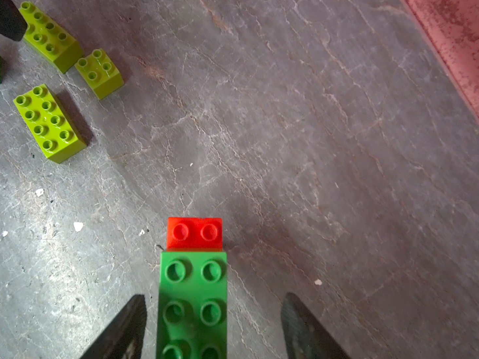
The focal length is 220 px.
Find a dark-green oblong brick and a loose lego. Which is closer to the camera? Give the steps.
Dark-green oblong brick: at (193, 308), depth ≈ 10.0 cm
Loose lego: at (49, 123), depth ≈ 20.6 cm
Comparison: 10.0 < 20.6
Answer: dark-green oblong brick
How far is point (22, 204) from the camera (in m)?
0.21
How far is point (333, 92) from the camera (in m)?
0.27
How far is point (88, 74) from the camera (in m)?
0.21
